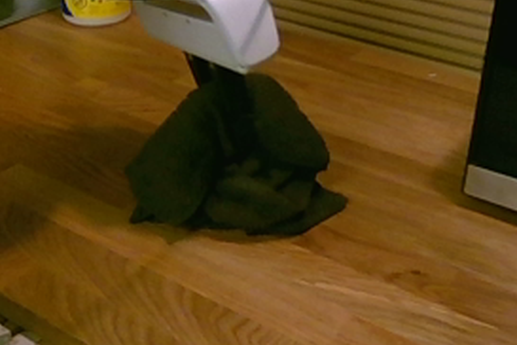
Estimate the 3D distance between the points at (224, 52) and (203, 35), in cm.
3.1
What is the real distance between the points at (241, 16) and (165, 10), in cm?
11.8
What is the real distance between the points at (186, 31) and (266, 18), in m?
0.093
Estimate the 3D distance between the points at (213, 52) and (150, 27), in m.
0.125
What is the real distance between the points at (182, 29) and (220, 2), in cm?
9.6
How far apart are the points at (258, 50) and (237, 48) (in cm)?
1.7
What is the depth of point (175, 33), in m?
0.649
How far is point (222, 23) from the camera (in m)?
0.545
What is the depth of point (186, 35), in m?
0.628
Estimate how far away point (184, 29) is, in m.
0.625
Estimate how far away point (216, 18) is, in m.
0.544
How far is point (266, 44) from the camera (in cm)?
56.1
